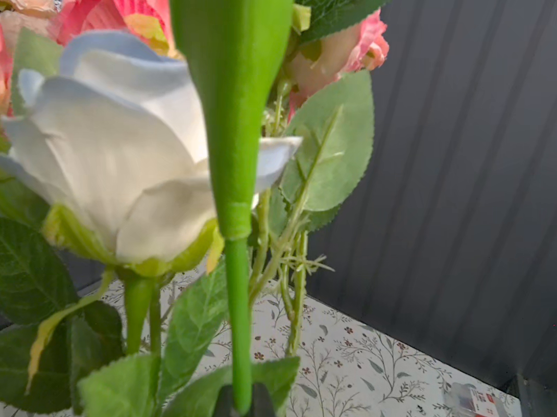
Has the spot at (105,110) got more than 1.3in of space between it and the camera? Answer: yep
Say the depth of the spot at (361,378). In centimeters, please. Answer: Looks like 59.6cm.
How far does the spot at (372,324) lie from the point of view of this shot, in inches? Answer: It's roughly 31.1in from the lens.
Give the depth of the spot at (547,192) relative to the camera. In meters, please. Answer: The spot at (547,192) sits about 0.595m away.
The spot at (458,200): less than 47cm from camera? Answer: nope
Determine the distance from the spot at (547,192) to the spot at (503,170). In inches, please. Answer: roughly 2.6in
